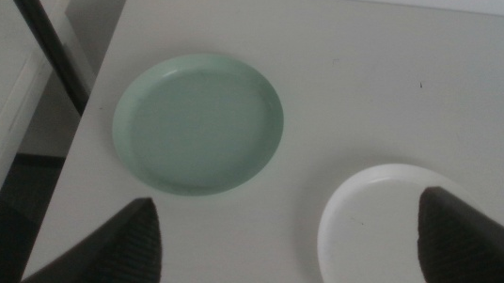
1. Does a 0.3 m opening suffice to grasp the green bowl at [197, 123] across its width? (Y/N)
Y
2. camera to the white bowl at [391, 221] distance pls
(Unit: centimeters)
approximately 44.0 cm
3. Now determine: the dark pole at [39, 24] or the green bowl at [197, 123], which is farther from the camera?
the green bowl
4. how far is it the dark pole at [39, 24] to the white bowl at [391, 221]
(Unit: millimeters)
approximately 393 mm
